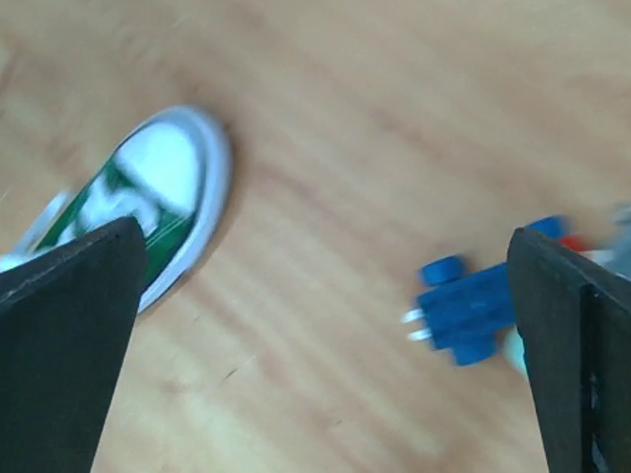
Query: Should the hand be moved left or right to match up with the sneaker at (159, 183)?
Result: I'd say left.
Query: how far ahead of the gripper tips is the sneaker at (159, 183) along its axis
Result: Roughly 6.3 inches ahead of the tips.
